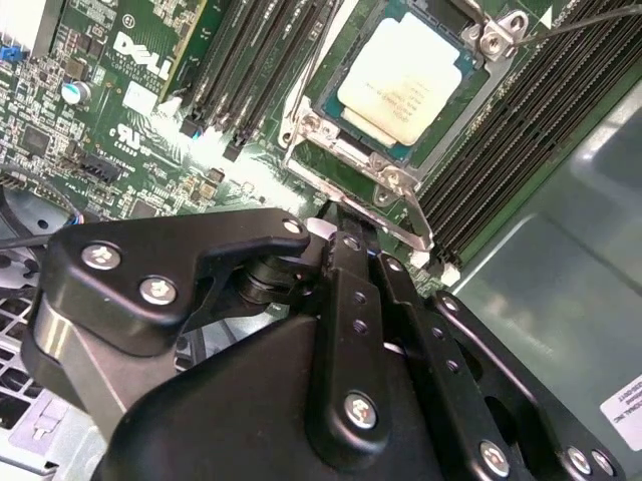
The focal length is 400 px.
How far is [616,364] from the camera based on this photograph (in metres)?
0.13

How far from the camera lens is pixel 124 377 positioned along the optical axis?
0.07 meters

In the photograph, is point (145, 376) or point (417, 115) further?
point (417, 115)

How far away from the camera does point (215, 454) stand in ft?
0.18

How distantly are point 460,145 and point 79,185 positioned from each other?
19.3cm

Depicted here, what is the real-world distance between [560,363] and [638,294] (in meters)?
0.04

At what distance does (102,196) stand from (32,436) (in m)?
0.12

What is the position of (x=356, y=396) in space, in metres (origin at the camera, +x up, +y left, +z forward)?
(-0.027, -0.006, 0.067)

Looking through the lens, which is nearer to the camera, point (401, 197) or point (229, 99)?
point (229, 99)

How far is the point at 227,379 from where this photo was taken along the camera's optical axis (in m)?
0.07

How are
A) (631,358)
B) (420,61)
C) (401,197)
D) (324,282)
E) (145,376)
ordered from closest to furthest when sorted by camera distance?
(145,376) < (324,282) < (631,358) < (420,61) < (401,197)

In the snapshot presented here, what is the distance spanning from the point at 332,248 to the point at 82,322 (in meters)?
0.07

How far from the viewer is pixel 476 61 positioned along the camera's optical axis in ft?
0.56

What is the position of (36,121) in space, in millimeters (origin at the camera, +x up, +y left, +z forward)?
(55, 135, 188)

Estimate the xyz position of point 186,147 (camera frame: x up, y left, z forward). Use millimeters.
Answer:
(44, 65, 193)

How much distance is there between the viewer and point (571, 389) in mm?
139

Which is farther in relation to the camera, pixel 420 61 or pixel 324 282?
pixel 420 61

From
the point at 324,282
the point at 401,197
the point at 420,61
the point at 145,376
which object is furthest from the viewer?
the point at 401,197

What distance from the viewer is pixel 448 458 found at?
69 millimetres

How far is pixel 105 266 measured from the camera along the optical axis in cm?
7.0

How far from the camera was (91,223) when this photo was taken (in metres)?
0.08

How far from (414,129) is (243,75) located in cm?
8.1

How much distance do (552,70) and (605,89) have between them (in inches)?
1.08
